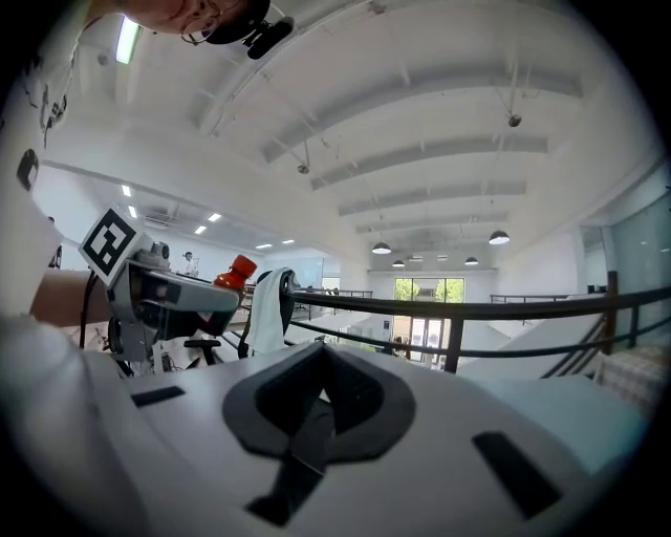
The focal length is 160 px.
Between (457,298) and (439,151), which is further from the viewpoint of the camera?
(457,298)

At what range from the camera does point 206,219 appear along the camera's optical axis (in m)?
4.520

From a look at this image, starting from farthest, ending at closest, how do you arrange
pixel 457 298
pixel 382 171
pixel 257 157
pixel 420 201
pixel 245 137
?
pixel 457 298, pixel 420 201, pixel 382 171, pixel 257 157, pixel 245 137

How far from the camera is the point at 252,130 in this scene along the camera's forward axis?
80.86 inches

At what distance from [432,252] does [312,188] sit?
502.3cm

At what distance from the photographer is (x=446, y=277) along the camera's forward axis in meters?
5.425

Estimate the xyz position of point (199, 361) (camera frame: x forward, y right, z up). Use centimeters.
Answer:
(101.3, -115.9, -82.2)

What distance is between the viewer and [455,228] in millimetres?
4662

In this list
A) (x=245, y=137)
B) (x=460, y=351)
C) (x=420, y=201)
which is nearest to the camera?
(x=460, y=351)

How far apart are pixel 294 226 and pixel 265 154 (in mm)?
1739

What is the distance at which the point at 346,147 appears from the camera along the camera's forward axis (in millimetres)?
2671

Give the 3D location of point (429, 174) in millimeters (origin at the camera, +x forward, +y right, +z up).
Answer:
(3066, 2254, 2161)

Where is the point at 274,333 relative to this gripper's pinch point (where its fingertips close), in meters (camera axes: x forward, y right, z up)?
(0.613, -0.282, -0.272)

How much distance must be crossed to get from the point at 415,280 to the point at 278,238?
560.4 cm

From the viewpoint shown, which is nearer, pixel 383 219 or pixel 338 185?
pixel 338 185

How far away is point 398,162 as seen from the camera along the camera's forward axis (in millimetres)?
2751

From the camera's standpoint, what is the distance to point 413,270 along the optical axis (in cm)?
596.5

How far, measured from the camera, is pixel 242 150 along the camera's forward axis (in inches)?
96.45

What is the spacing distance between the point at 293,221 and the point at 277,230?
509 millimetres

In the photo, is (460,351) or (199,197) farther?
(199,197)

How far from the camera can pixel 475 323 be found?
451.8 centimetres

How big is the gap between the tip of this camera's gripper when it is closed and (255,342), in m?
0.850

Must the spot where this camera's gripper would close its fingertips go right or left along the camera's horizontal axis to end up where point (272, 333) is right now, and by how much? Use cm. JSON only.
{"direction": "left", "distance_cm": 29.4}

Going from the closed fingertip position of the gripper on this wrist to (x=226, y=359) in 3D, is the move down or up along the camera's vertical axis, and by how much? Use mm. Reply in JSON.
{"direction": "down", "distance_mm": 1021}

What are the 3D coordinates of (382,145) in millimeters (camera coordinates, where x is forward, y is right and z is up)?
(2547, 950, 2351)

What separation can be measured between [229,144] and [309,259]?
14.549ft

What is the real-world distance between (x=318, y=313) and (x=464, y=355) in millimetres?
5002
